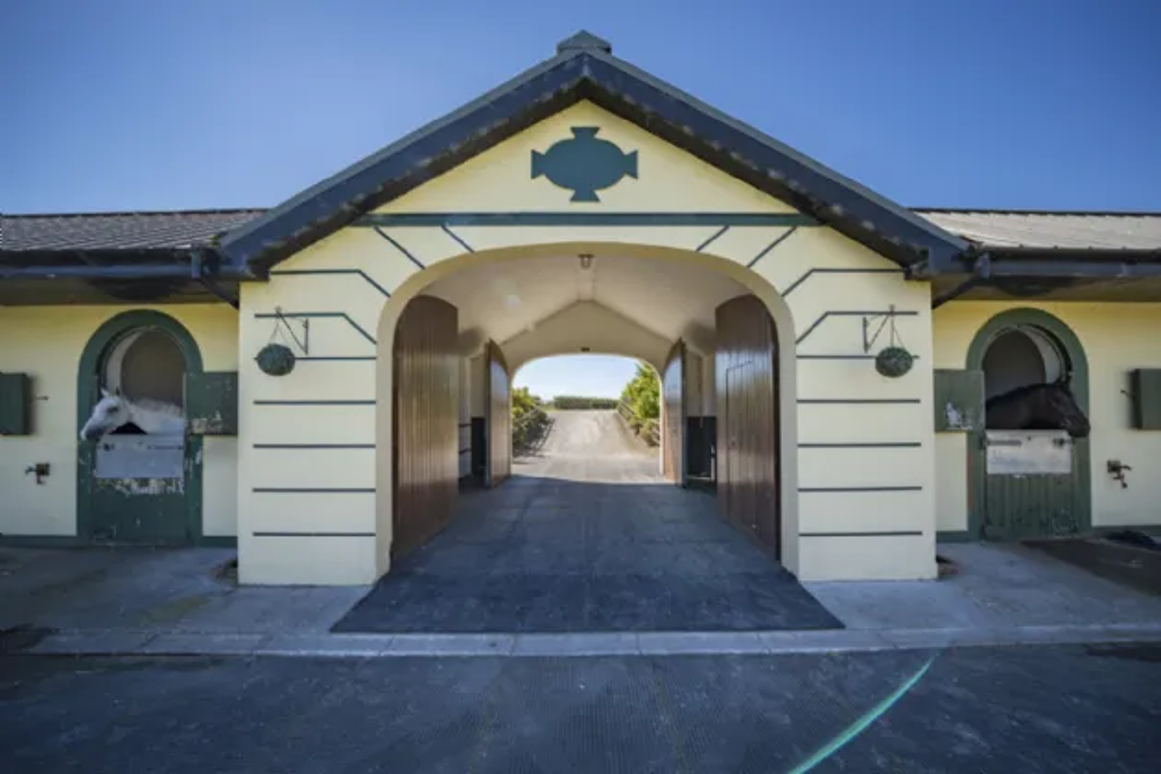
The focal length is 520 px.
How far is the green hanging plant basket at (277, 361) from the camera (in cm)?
490.2
